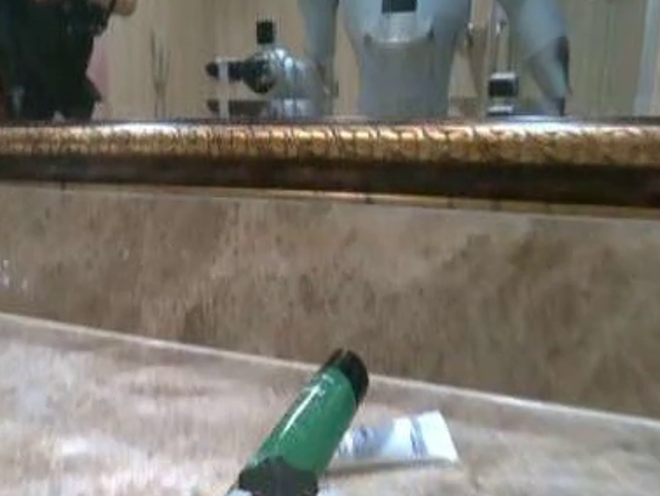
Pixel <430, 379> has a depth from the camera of 21 in.
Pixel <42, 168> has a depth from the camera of 24 in.
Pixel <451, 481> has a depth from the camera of 16 in.
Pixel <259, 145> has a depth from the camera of 21 in.
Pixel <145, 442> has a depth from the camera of 17 in.
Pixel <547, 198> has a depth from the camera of 19 in.
